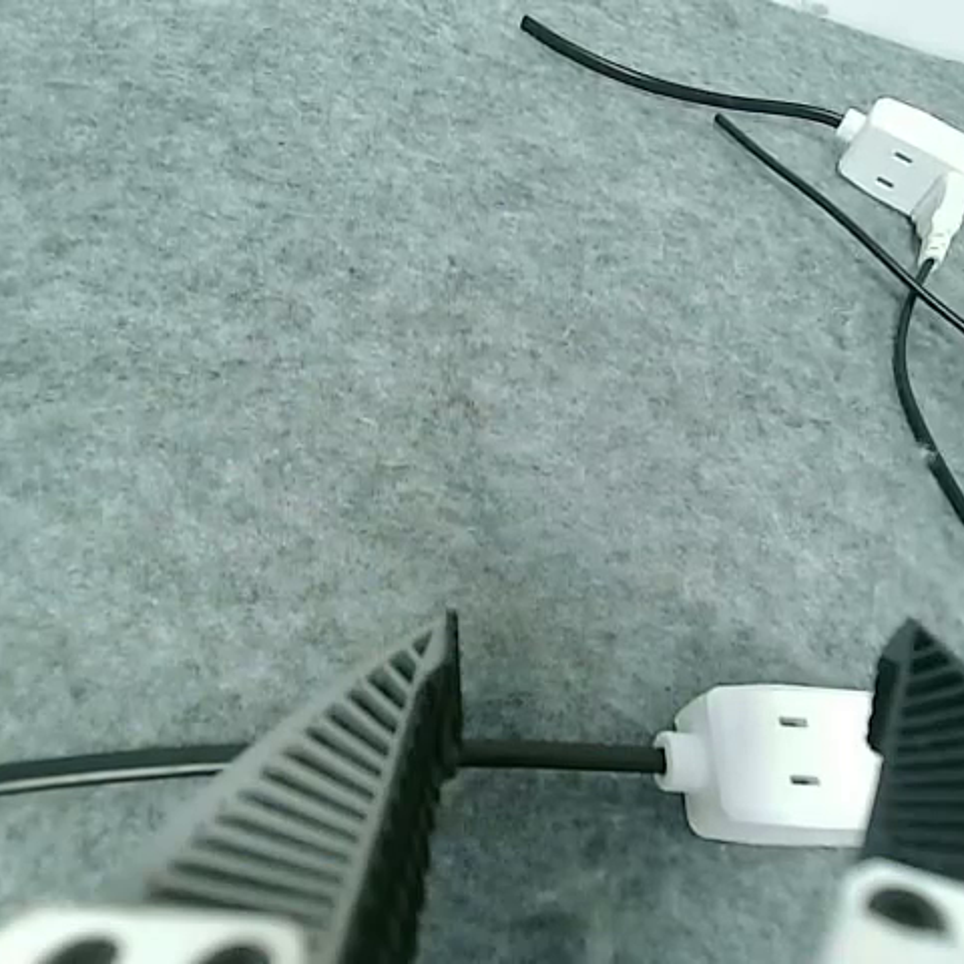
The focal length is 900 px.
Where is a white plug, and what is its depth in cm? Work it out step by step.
Position in the image: (772, 764)
Endpoints: (765, 844), (768, 686)
Apparent span = sqrt((768 - 765)^2 + (844 - 686)^2) = 158 px
Real span ≈ 3.1 cm
Distance = focal length * real span / apparent span = 900 * 3.1 / 158 = 17.7 cm
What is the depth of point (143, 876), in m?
0.08
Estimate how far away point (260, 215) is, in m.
0.24
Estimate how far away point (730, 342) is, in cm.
27.6
